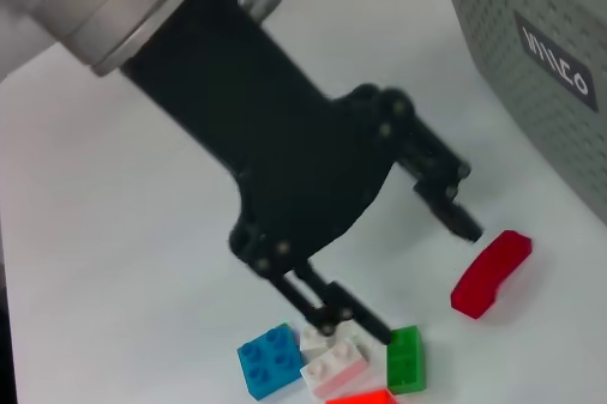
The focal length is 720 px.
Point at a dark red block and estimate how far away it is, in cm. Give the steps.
Position in the image: (491, 273)
Endpoints: (461, 312), (519, 234)
Span in pixels = sqrt((519 - 461)^2 + (312 - 234)^2) = 97 px
Real span: about 4.9 cm
Depth = focal length * real span / span in pixels = 720 * 4.9 / 97 = 36.4 cm
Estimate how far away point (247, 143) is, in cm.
24.3
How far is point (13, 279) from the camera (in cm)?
52.1
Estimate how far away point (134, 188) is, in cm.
52.1
